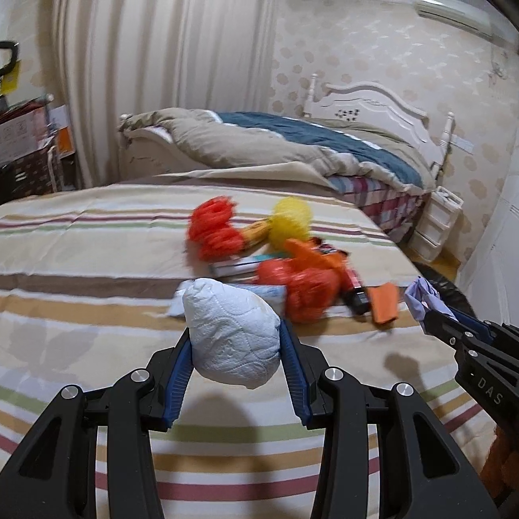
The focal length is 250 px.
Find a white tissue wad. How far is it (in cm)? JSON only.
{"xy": [234, 328], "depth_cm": 9.9}
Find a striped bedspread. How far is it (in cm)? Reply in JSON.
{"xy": [56, 292], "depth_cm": 19.4}
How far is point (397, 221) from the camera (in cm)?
121.8
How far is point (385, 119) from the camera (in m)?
1.623
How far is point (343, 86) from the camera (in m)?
1.794
